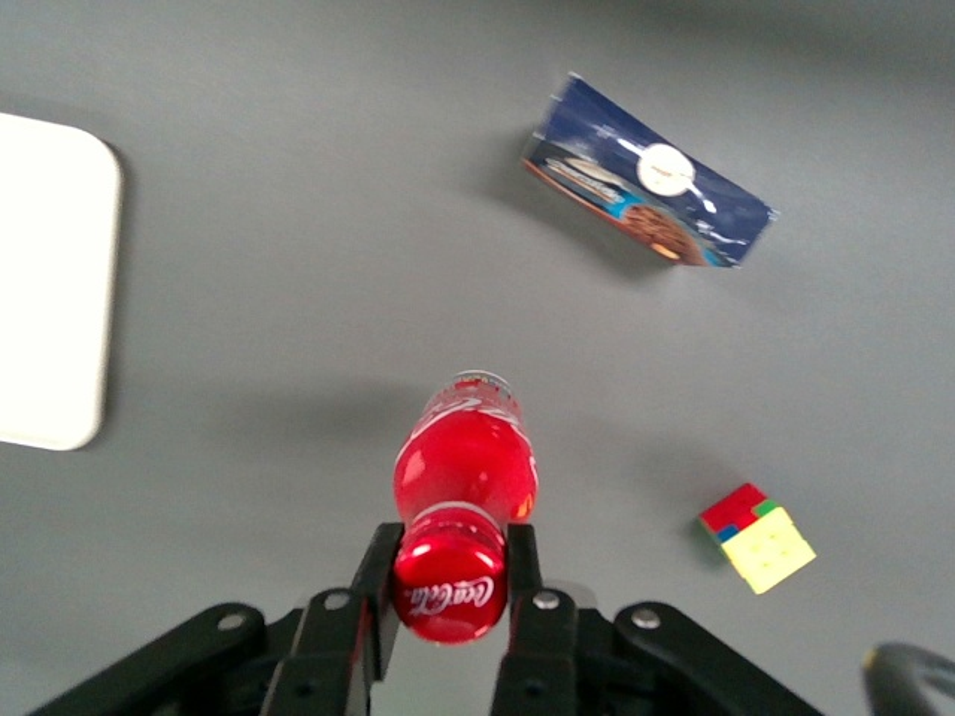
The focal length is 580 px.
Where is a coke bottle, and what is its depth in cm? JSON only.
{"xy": [464, 475], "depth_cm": 17.8}
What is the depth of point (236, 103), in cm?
45.6
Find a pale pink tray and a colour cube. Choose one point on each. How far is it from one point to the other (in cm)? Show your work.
Pale pink tray: at (45, 284), depth ≈ 47.4 cm
Colour cube: at (760, 537), depth ≈ 46.3 cm
Offset in the image plane ≈ 62.5 cm
Depth offset = 47.4 - 46.3 = 1.1 cm
Total distance = √(offset in the image plane² + depth offset²) = √(62.5² + 1.1²) = 62.5 cm
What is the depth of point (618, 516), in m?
0.52
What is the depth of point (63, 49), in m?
0.45
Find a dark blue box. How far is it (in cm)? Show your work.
Pixel: (649, 173)
Edge pixels: (545, 118), (745, 252)
Apparent span = √((745 - 545)² + (252 - 118)²) = 241 px
Real span ≈ 15.0 cm
Distance from the camera = focal length × real span / apparent span = 580 × 15.0 / 241 = 36.1 cm
